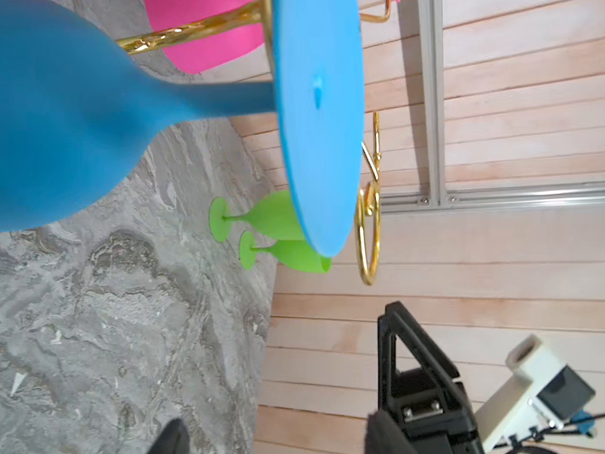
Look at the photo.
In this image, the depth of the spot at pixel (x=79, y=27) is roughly 11 cm.
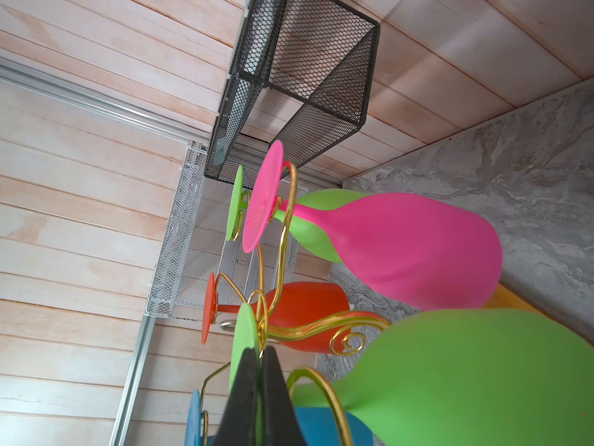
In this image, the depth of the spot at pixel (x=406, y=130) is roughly 51 cm.
